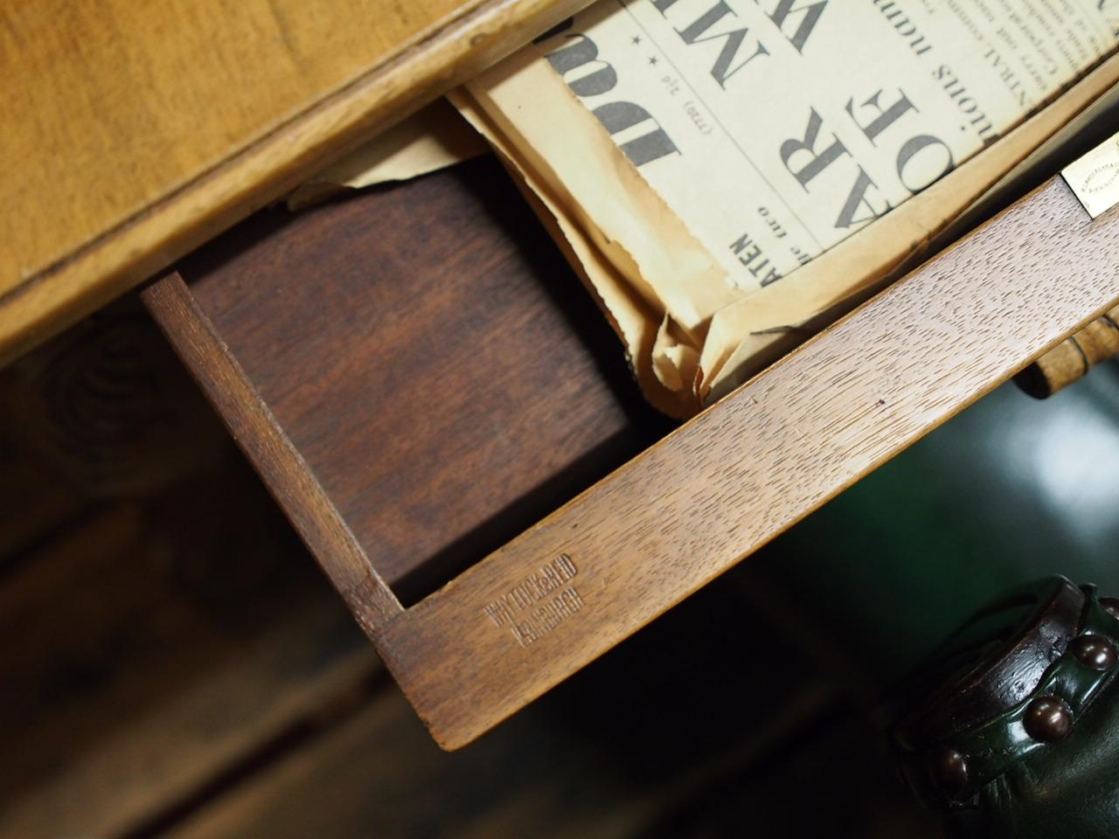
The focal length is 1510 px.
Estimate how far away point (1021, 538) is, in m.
0.32
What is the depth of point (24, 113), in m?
0.26
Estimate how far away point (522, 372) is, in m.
0.28
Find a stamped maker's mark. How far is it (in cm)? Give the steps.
Position in the image: (538, 602)
Edges: (499, 627), (578, 573)
Span in the image = sqrt((578 - 499)^2 + (627 - 573)^2) = 96 px
Real span: about 1.6 cm
Depth = focal length * real span / span in the image = 1510 * 1.6 / 96 = 25.2 cm
